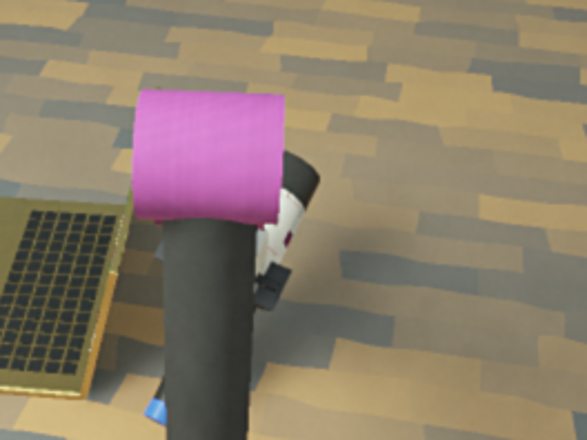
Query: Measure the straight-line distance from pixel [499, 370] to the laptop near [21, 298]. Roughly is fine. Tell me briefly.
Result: approx 0.55 meters
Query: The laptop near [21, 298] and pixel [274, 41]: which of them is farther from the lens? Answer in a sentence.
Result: I think pixel [274, 41].
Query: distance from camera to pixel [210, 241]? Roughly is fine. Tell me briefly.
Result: Looks like 0.58 meters.
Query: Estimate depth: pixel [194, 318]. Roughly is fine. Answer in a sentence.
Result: The depth is 0.61 meters.
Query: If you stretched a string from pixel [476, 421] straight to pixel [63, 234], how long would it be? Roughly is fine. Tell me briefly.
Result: approx 0.54 meters
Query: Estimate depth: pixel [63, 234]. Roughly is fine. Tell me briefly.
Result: About 1.23 meters.
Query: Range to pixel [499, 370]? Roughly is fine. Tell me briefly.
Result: Around 1.13 meters.
